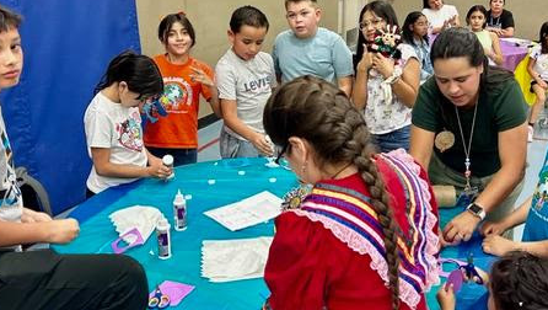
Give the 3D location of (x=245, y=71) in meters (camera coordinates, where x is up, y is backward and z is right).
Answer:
(0.49, -3.47, -0.17)

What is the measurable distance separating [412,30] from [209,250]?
11.4 feet

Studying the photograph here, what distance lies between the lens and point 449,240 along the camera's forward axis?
2.14m

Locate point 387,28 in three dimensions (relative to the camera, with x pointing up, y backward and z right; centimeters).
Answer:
(74, -340, 67)

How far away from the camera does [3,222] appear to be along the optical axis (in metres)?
1.67

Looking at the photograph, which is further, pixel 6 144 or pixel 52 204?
pixel 52 204

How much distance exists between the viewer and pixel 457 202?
242 centimetres

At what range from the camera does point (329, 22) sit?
972cm

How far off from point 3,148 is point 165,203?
0.94m

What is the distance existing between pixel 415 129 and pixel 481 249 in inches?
22.5

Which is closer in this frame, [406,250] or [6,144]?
[406,250]

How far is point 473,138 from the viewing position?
234 cm

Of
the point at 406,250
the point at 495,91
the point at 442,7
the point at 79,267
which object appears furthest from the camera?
the point at 442,7

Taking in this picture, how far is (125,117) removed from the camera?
2.80 meters

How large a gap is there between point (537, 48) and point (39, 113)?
17.0ft

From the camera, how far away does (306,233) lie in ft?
4.12

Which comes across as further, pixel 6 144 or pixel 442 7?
pixel 442 7

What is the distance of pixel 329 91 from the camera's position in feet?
4.39

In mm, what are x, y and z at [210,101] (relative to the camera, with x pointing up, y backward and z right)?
(325, -3542, -385)

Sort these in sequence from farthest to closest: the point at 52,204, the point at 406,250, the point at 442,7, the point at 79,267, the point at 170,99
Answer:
the point at 442,7
the point at 52,204
the point at 170,99
the point at 79,267
the point at 406,250

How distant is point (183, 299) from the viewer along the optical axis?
6.01 ft

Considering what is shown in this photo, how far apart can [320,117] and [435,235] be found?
464mm

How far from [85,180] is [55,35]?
3.57ft
